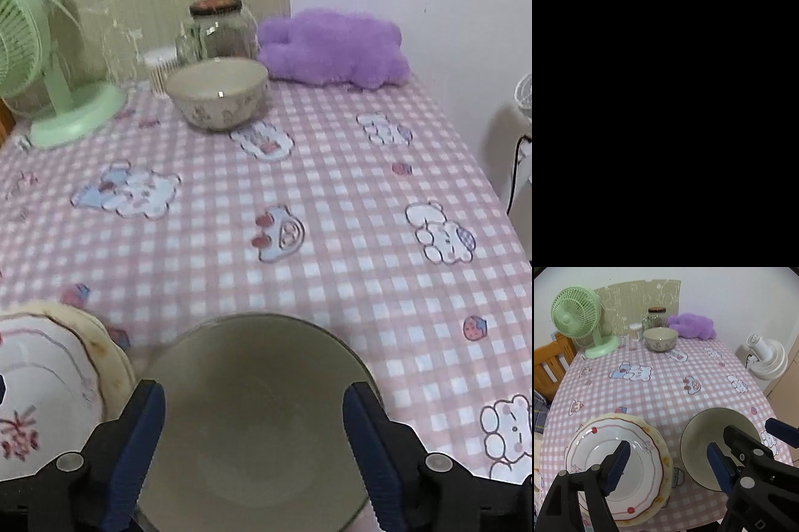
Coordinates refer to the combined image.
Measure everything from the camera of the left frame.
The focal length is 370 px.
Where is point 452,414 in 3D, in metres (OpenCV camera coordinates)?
(0.140, 0.107, 0.237)

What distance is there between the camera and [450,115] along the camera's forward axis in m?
0.660

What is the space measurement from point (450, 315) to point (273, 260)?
16.1 centimetres

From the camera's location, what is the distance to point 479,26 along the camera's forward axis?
0.494 metres

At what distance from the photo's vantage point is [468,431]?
0.228 meters

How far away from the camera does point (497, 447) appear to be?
216 mm

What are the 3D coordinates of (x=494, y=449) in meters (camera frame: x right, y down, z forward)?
(0.173, 0.132, 0.216)

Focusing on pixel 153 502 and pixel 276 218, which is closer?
pixel 153 502

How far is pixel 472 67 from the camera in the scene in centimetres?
56.4

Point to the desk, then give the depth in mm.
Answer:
(317, 219), 355 mm

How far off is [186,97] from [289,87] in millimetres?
202

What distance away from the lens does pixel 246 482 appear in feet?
0.545

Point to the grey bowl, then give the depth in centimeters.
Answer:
(250,443), 18.1 centimeters

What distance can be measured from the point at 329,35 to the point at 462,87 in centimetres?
32.5

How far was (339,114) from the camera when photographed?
47.0 cm

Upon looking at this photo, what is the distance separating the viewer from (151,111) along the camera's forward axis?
50.7 cm

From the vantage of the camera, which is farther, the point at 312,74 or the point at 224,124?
the point at 312,74

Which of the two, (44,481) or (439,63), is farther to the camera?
(439,63)

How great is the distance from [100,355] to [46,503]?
7.52 inches
